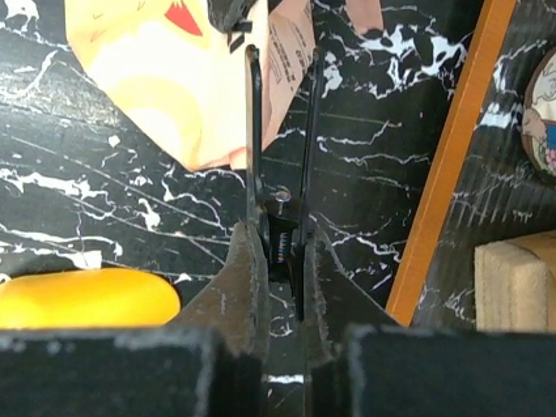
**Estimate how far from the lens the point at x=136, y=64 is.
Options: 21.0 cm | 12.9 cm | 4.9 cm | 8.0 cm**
21.0 cm

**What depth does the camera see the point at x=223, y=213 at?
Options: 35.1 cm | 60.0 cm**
35.1 cm

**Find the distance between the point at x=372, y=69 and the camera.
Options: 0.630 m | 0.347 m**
0.347 m

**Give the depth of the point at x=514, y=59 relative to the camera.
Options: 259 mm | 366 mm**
366 mm

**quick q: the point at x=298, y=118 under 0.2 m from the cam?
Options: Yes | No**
No

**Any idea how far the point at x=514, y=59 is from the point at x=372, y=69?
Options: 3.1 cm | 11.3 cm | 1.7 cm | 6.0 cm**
11.3 cm

